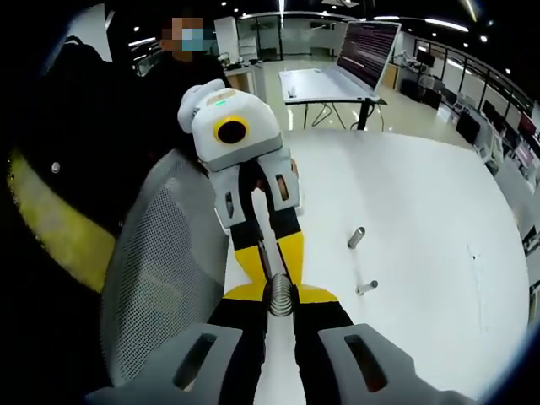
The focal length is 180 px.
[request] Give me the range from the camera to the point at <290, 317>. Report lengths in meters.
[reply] 0.236
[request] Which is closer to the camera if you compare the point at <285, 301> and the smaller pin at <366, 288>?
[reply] point at <285, 301>
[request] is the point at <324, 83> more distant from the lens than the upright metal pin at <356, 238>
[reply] yes
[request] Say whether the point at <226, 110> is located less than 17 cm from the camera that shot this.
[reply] yes
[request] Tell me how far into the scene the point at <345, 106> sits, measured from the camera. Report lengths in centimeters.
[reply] 229.2
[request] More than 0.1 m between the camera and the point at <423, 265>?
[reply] yes
